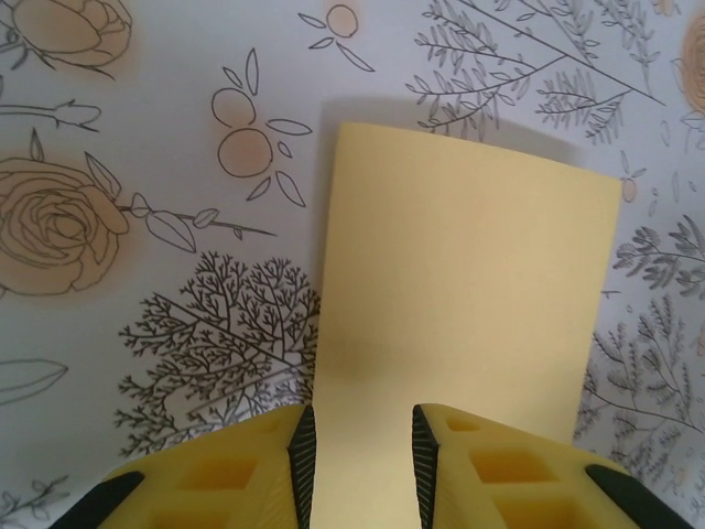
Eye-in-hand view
> distance camera point [150, 226]
Measure in millimetres. Reply in plain English.
Around 91 millimeters.
> is point [303, 180] closer than 80 millimeters to the camera
No.
> From this vantage point, how far off is point [334, 54]? Measure in millimetres. Reply in plain English.
Estimated at 107 millimeters.
> Compute the norm of the vector from point [150, 226] to point [663, 250]. Measure in millimetres. Reply in plain English.
I'd say 201 millimeters.
> depth from camera for point [202, 73]
Measure in millimetres. Reply in plain English.
Roughly 93 millimeters from the viewpoint.
> What's the range from the camera to point [663, 250]? Measure in millimetres. Reply in plain English.
It's about 185 millimeters away.
> Determine the distance from point [303, 180] to point [259, 429]. Measure in millimetres. Reply in plain English.
58 millimeters or so.
> Work out how far point [259, 429] is from the camera's viewpoint. Measure in millimetres. Reply in plain English.
77 millimeters.
